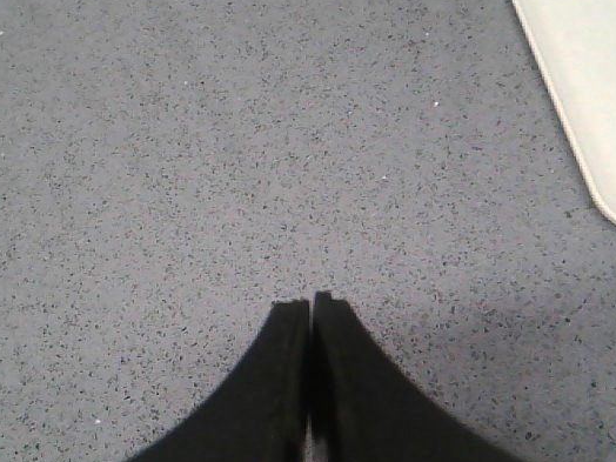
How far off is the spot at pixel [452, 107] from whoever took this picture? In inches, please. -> 14.6 in.
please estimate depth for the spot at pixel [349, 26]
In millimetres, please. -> 419 mm.
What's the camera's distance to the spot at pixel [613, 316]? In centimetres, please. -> 29.9 cm.
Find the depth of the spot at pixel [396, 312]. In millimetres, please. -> 327 mm.
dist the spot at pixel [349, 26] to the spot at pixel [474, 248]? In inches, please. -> 7.7 in.
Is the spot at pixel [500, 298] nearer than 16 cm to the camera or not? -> Nope.
